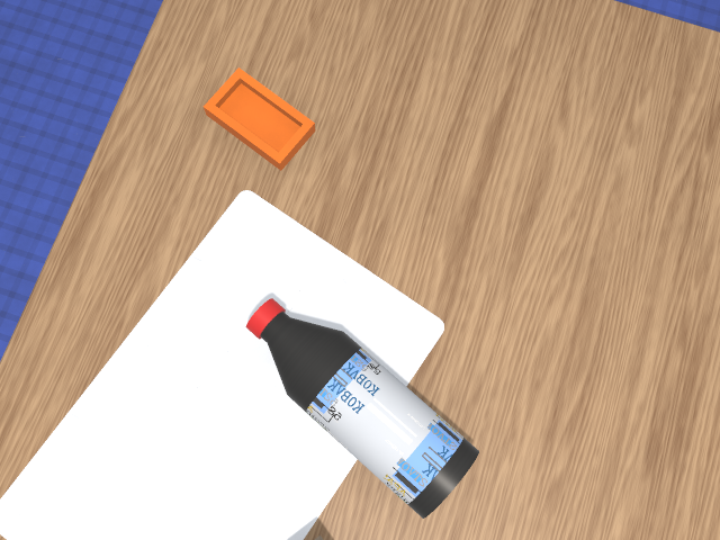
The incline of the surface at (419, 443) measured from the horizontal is 7°.
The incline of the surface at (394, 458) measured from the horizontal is 29°.
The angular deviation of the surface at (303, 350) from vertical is 63°.
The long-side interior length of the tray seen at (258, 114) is 69 mm.
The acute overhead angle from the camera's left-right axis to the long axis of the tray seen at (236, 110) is 38°.
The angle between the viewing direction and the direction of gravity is 14°.
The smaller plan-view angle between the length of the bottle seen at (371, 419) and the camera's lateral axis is 41°.
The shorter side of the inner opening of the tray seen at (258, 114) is 32 mm.
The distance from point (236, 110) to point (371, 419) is 291 mm.
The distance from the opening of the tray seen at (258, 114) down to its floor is 9 mm.
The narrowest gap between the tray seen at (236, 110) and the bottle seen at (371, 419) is 119 mm.
